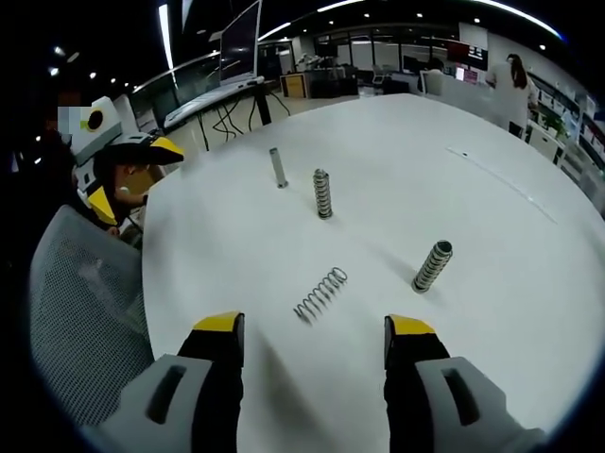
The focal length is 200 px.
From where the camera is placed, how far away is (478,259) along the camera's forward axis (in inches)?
6.14

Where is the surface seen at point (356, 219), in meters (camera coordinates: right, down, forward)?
(0.051, -0.013, 0.218)

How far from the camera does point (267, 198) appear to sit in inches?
10.52

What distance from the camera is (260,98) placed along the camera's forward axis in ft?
1.863

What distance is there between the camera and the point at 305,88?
3.910m

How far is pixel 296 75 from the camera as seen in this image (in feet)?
12.540

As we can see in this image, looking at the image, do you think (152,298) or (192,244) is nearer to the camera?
(152,298)

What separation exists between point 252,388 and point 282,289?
92 mm

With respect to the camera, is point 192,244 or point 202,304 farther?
point 192,244

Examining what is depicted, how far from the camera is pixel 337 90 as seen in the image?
4.007m

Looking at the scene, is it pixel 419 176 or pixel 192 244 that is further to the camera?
pixel 419 176

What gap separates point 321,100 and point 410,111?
424.1cm

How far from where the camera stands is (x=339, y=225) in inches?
8.50

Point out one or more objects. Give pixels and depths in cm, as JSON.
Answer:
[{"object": "loose spring", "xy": [320, 293], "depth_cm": 16.5}]

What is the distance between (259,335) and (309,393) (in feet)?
0.205

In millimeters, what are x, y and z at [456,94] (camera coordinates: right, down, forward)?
(785, -737, 669)

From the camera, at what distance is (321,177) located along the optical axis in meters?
0.186

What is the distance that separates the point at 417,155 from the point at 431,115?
369 mm
